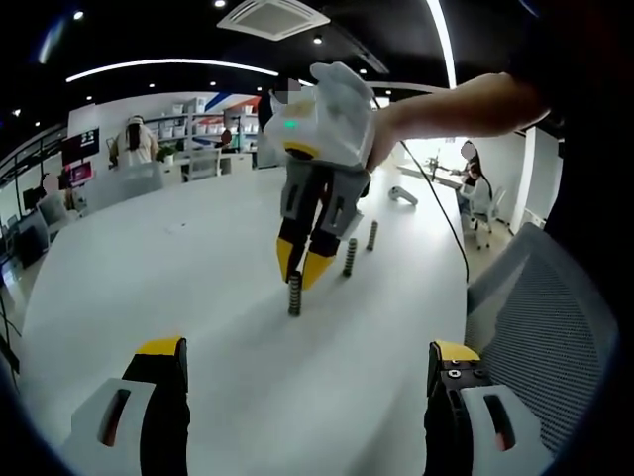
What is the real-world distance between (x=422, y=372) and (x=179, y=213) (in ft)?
2.116

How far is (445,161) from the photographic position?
3338mm

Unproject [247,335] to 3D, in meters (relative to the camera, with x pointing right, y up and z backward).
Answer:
(-0.071, -0.096, -0.203)

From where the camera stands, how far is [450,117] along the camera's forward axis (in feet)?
0.554

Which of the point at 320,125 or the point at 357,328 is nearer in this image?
the point at 320,125

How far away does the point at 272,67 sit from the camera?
3.503 m

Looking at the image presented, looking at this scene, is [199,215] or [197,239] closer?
[197,239]

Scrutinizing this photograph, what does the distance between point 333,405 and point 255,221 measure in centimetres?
41.9

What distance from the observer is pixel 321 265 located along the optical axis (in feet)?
0.652

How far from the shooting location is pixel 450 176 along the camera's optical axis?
3243 mm

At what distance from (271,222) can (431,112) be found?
39.2 centimetres

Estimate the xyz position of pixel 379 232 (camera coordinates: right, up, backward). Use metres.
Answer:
(0.153, 0.032, -0.465)

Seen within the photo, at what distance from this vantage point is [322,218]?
0.193 m

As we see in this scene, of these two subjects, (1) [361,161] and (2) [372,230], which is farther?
(2) [372,230]

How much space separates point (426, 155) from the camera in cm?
354.1

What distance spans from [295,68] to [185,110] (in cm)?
272.6

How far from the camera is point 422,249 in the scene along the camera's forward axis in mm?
408

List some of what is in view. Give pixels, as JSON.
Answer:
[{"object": "mesh chair", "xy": [540, 317]}]
